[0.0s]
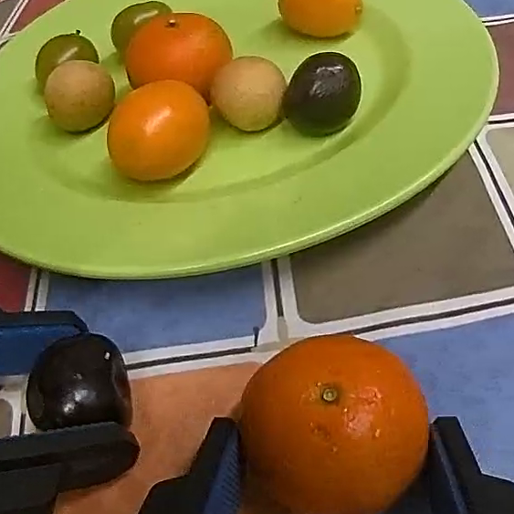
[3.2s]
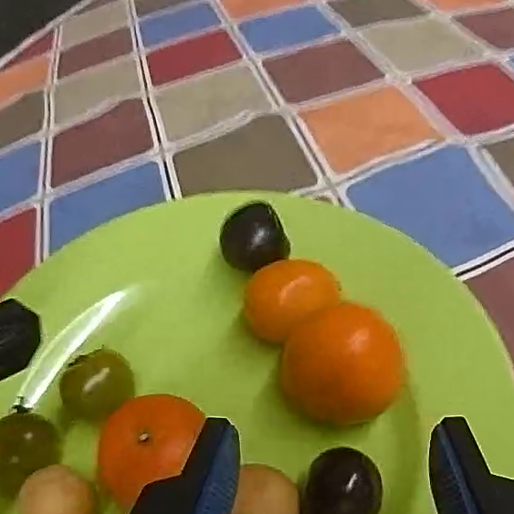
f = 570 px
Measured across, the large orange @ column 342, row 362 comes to 4.1 cm.
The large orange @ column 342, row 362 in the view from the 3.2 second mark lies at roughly 17.0 cm from the camera.
